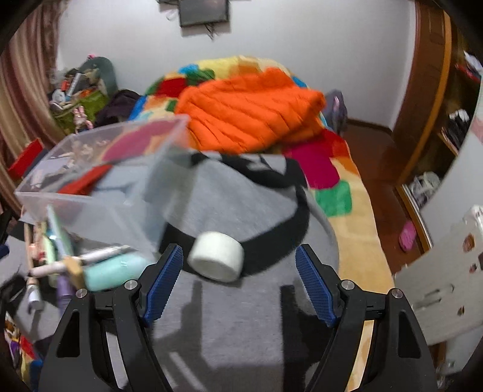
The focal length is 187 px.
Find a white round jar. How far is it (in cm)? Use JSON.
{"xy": [216, 261], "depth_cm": 12.4}
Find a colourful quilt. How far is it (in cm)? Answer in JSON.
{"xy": [329, 168], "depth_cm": 44.6}
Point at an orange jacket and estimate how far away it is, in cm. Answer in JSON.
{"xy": [251, 114], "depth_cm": 43.4}
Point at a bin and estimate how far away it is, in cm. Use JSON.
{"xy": [99, 181], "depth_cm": 24.1}
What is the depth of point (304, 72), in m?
1.33
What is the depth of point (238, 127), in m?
0.44
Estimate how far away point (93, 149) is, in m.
0.25
